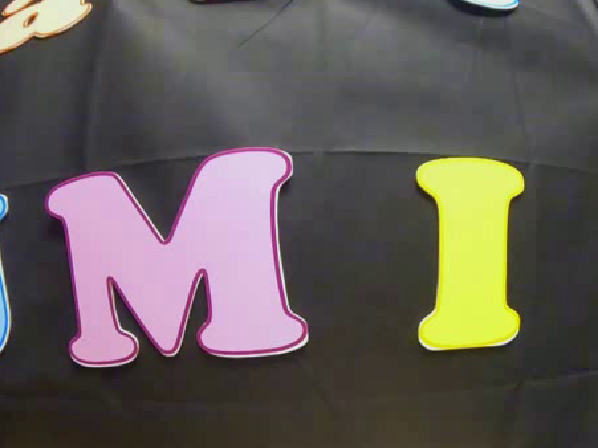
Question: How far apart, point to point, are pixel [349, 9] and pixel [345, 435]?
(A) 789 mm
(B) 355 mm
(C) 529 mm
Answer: A

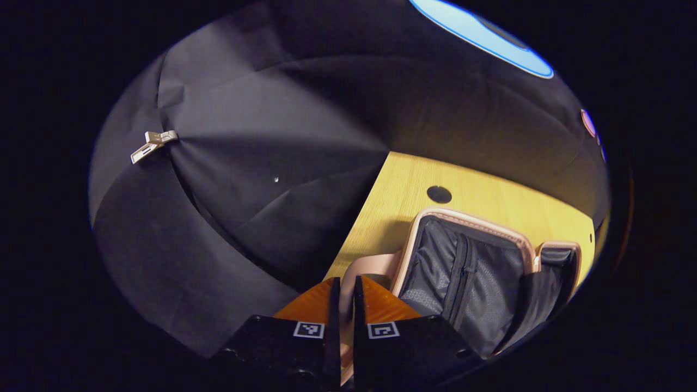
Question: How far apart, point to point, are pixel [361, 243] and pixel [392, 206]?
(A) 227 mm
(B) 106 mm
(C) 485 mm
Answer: B

